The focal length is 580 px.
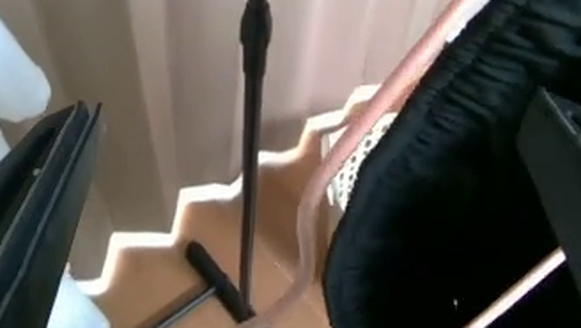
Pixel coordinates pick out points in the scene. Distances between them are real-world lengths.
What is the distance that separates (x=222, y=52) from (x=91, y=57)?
243 millimetres

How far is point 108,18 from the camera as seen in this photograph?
2.567 ft

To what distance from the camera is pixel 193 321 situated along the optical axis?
3.960 feet

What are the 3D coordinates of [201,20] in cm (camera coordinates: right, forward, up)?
(-14.1, 89.5, 22.6)

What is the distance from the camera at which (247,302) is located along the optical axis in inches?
45.77

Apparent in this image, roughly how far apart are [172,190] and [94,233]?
177 millimetres

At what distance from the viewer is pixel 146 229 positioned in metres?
1.246

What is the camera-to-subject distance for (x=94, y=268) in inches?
47.39

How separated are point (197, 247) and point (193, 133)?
11.50 inches

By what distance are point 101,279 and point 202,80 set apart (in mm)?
523

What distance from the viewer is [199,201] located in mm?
1310

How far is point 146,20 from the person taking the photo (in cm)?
82.4

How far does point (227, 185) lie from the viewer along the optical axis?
1.337 m

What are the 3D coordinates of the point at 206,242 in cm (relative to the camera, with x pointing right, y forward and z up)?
(-19.0, 130.6, -17.4)

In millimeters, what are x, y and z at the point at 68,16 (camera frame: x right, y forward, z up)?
(-293, 744, 195)

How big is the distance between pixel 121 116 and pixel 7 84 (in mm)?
349

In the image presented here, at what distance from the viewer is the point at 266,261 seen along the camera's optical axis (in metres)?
1.285
